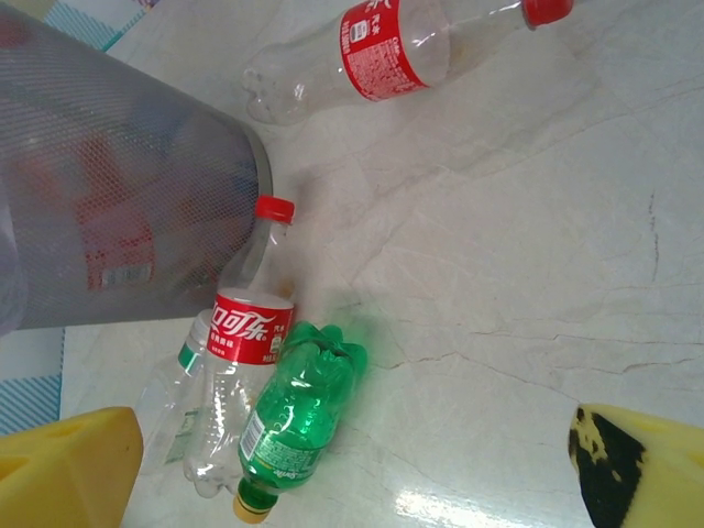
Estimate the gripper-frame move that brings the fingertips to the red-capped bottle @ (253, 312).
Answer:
left by 2.8 inches / down by 4.0 inches / forward by 8.1 inches
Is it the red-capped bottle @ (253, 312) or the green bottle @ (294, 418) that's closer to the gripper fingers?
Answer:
the green bottle
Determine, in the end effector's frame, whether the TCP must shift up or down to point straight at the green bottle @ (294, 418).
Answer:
down
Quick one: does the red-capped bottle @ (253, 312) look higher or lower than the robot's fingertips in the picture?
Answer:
higher
